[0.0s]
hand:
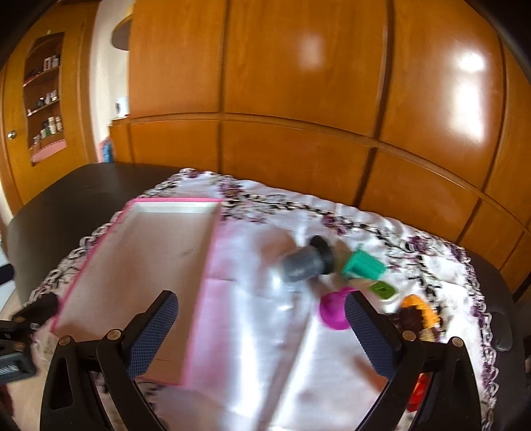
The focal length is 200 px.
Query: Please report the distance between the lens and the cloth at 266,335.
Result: About 8.0 inches
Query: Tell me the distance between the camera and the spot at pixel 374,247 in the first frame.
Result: About 13.2 inches
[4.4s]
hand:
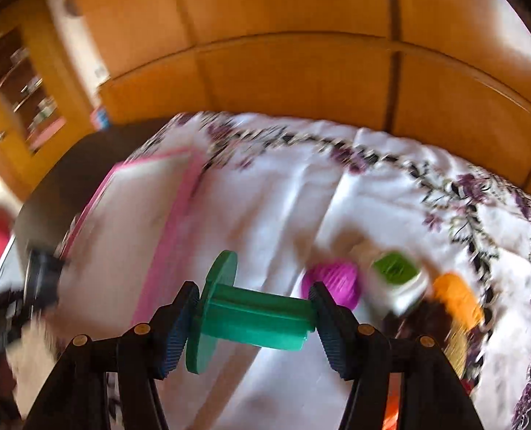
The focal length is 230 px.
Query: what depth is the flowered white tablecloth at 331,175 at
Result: About 10.9 inches
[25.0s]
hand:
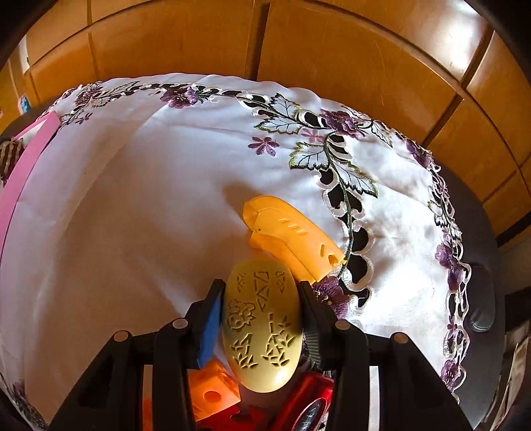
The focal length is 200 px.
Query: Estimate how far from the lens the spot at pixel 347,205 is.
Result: About 6.5 inches
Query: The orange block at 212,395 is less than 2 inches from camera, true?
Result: No
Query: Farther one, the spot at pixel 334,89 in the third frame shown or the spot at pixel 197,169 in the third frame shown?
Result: The spot at pixel 334,89 in the third frame shown
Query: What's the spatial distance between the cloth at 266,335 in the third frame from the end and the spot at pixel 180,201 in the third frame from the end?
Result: About 10.8 inches
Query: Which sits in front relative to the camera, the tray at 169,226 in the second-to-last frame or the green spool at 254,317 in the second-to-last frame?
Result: The green spool
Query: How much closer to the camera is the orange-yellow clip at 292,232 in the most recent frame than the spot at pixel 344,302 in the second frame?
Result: 1.9 inches
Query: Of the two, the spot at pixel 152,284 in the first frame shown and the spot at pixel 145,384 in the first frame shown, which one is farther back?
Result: The spot at pixel 152,284 in the first frame shown
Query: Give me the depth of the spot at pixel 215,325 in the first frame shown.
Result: About 8.0 inches
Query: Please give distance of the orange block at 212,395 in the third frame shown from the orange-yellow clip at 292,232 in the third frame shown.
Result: About 3.9 inches
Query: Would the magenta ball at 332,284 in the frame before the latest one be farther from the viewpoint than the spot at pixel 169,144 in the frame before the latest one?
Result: No
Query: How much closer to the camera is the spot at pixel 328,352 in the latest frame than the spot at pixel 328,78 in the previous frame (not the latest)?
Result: 10.7 inches
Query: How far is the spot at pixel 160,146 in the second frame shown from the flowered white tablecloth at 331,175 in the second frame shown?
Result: About 13.0 inches
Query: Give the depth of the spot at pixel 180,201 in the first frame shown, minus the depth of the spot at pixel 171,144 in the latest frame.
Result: 7.3 inches
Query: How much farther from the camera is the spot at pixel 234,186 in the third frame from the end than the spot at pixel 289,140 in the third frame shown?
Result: 10.8 inches
